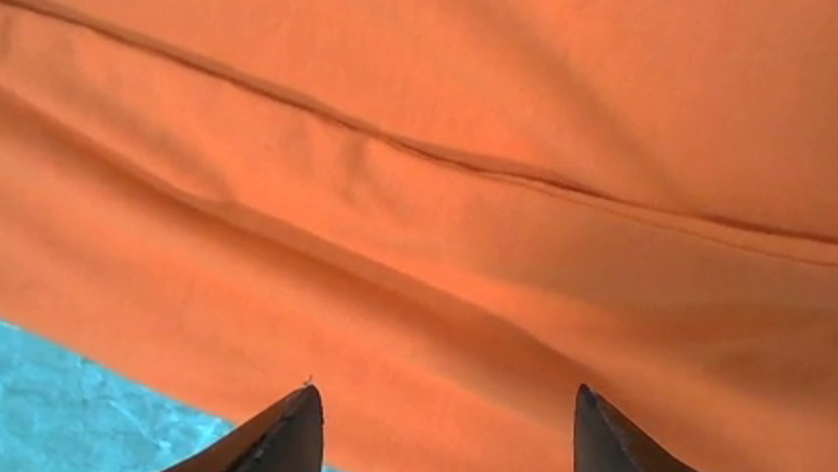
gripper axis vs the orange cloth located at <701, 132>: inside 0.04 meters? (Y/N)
N
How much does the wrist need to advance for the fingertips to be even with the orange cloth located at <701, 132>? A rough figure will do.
About 0.06 meters
